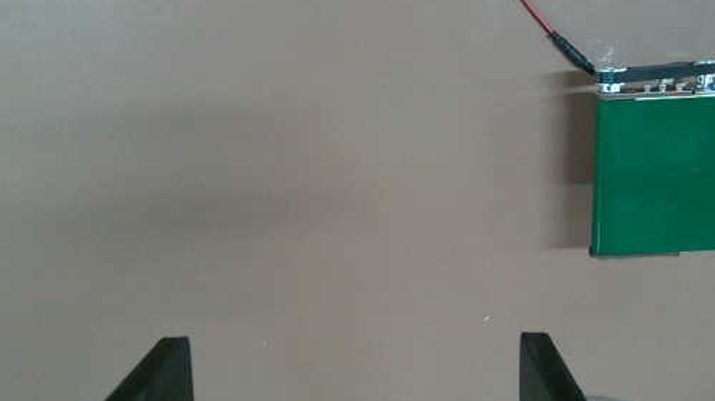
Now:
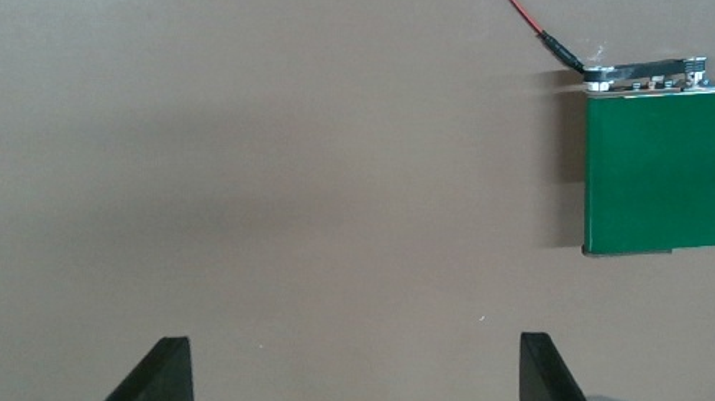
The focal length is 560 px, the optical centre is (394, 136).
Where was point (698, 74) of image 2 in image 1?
[708, 76]
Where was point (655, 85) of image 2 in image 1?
[665, 87]
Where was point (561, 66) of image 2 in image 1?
[572, 67]
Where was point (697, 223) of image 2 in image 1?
[705, 226]
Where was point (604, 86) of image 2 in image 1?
[615, 88]
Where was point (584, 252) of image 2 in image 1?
[591, 253]
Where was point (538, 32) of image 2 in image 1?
[549, 32]
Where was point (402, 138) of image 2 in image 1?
[410, 137]
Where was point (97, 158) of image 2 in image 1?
[102, 152]
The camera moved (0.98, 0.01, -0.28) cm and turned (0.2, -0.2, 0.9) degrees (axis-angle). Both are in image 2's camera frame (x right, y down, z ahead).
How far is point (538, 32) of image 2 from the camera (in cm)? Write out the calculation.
In image 1: (549, 32)
Lens distortion: small
Corrected for the turn = (549, 32) rotated by (-0.2, 0.2, -0.9) degrees = (549, 31)
Parallax in x = 549 − 538 = 11 px
Pixels from centre = 549 − 394 = 155 px
Depth = (focal length × move right − pixels from centre × move ahead) ÷ parallax = (560 × 0.98 − 155 × (-0.28)) ÷ 11 = (548.8 − (-43.4)) ÷ 11 = 592.2 ÷ 11 = 53.8 cm
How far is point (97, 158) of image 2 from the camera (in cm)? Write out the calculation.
In image 1: (102, 152)
Lens distortion: small
Corrected for the turn = (102, 152) rotated by (-0.2, 0.2, -0.9) degrees = (105, 158)
Parallax in x = 105 − 97 = 8 px, too small to triangulate
Depth ≈ 57.4 cm
